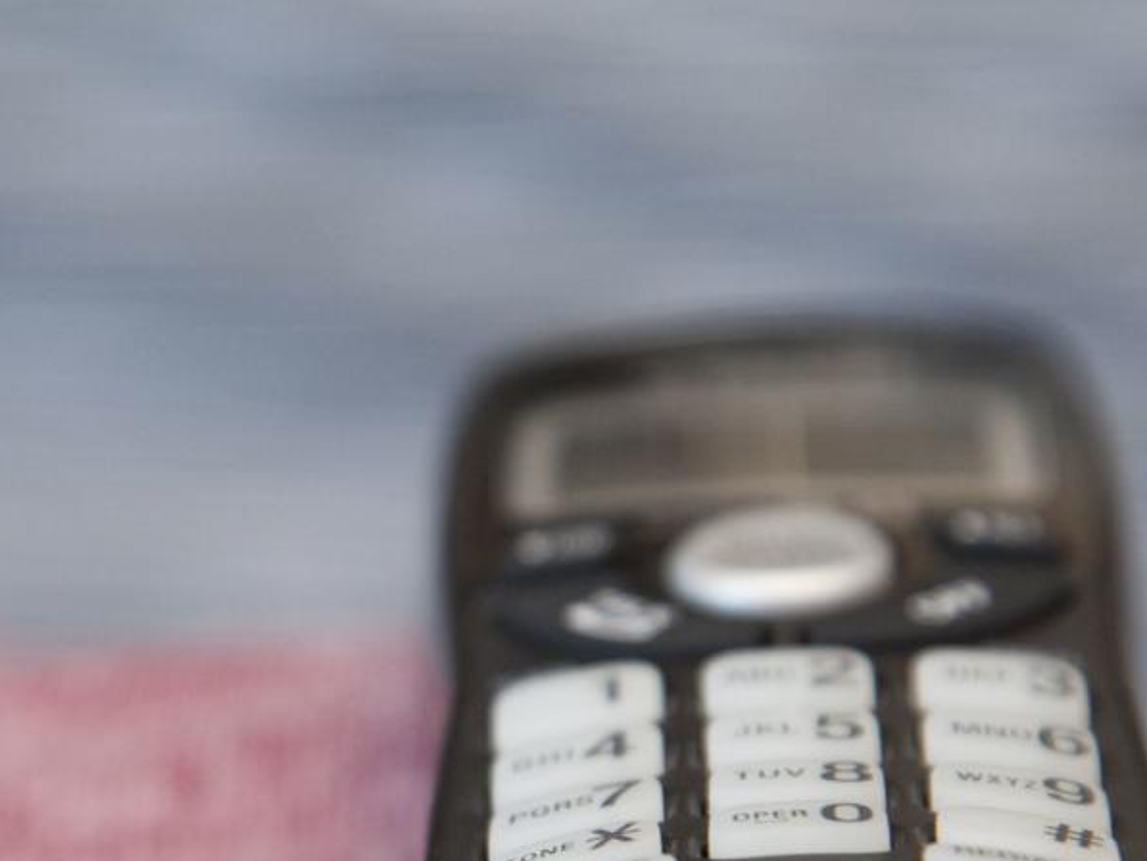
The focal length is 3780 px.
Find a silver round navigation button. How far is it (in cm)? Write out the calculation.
Location: (780, 562)
Edges: (663, 567), (892, 556)
Apparent size = sqrt((892 - 663)^2 + (567 - 556)^2) = 229 px
Physical size ≈ 1.7 cm
Depth = focal length * physical size / apparent size = 3780 * 1.7 / 229 = 28.1 cm
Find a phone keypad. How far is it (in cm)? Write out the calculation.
Location: (796, 775)
Edges: (490, 788), (1101, 765)
Apparent size = sqrt((1101 - 490)^2 + (788 - 765)^2) = 611 px
Physical size ≈ 3.9 cm
Depth = focal length * physical size / apparent size = 3780 * 3.9 / 611 = 24.1 cm
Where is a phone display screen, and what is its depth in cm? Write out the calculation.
Location: (773, 446)
Edges: (512, 456), (1040, 437)
Apparent size = sqrt((1040 - 512)^2 + (456 - 437)^2) = 528 px
Physical size ≈ 4.3 cm
Depth = focal length * physical size / apparent size = 3780 * 4.3 / 528 = 30.8 cm
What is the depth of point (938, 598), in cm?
26.8
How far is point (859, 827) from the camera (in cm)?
22.9
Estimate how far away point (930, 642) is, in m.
0.260
